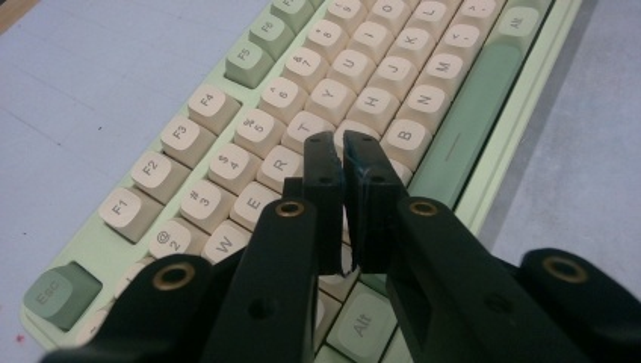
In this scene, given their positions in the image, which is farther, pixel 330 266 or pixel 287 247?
pixel 330 266

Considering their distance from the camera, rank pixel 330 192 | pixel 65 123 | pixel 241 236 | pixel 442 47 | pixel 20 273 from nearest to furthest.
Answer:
pixel 330 192, pixel 241 236, pixel 442 47, pixel 20 273, pixel 65 123

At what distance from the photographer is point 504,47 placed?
138 millimetres

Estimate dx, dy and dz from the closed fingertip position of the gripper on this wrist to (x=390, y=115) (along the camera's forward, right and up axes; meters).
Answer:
(0.029, 0.024, 0.023)

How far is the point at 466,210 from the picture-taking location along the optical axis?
0.120 m

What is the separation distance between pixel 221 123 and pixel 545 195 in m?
0.142

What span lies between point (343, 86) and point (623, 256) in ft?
0.414

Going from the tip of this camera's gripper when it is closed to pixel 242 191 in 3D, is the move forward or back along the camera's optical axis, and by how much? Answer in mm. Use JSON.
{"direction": "forward", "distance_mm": 21}

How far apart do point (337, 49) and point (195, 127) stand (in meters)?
0.074

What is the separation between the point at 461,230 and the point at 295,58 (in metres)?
0.112

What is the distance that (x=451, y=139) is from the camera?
0.125 m

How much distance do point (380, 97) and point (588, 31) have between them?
0.124 meters

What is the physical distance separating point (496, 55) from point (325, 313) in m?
0.125

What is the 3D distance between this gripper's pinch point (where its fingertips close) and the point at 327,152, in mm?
8

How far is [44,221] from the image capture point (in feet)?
0.599

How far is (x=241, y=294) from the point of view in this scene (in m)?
0.055

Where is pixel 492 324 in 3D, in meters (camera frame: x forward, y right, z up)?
(0.049, 0.026, -0.021)

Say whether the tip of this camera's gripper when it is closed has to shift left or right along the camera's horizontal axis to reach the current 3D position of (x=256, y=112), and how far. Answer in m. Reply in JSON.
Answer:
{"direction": "left", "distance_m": 0.032}

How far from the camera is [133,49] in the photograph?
0.234 metres

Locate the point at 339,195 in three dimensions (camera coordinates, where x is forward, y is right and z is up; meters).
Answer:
(0.085, 0.005, -0.004)

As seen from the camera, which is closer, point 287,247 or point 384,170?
point 287,247

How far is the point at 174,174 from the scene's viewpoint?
13.5cm

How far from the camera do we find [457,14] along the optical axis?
5.96 inches

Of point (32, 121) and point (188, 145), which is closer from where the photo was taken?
point (188, 145)

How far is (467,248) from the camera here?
6.5cm

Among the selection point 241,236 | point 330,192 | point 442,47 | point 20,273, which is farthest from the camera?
point 20,273

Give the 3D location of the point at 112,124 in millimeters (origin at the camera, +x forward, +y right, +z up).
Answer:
(206, -131, 36)
